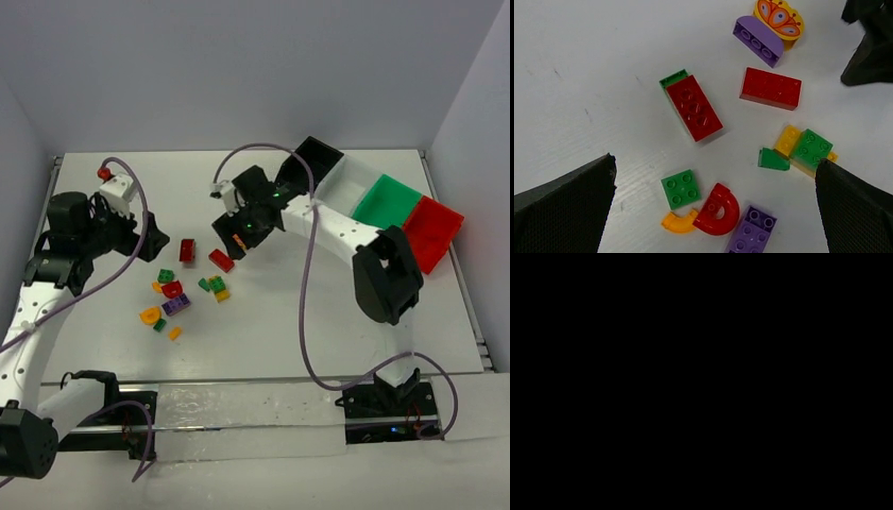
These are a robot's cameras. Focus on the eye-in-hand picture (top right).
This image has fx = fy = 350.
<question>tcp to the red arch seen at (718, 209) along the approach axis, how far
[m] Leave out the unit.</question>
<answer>0.07</answer>
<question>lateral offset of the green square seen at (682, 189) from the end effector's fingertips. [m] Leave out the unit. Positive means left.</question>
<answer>0.04</answer>
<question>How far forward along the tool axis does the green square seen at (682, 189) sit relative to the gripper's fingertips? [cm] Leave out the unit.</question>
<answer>9</answer>
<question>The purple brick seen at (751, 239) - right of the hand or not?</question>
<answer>Yes</answer>
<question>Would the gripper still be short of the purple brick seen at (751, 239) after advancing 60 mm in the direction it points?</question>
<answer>No</answer>
